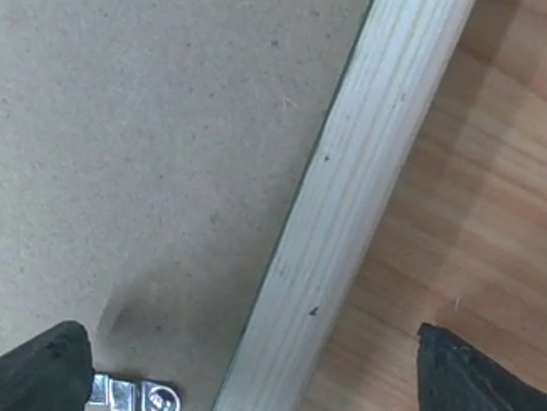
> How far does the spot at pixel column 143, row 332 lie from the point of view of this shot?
15.8 centimetres
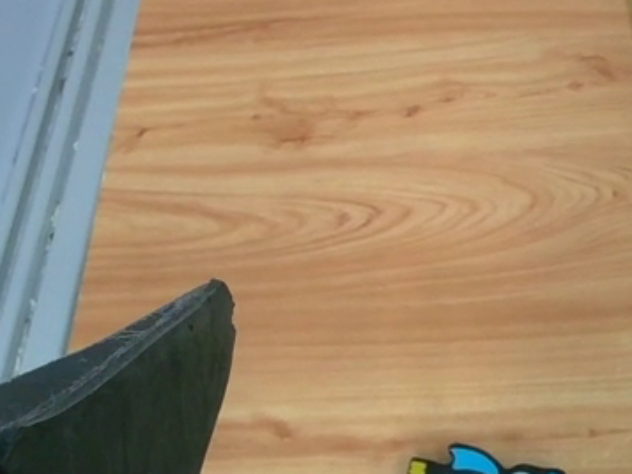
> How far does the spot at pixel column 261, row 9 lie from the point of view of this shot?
49.5 centimetres
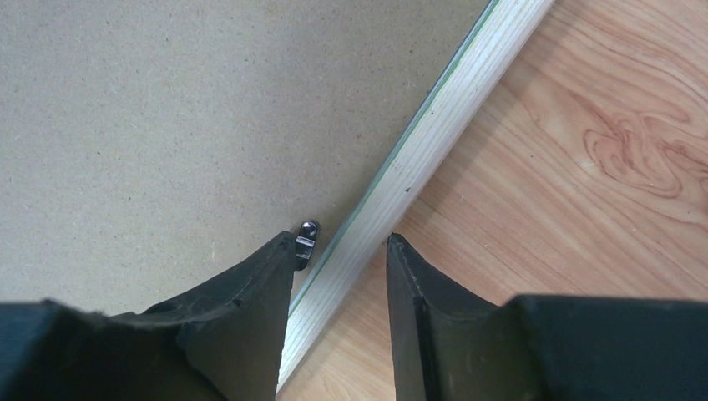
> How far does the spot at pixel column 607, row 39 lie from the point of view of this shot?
13.1 centimetres
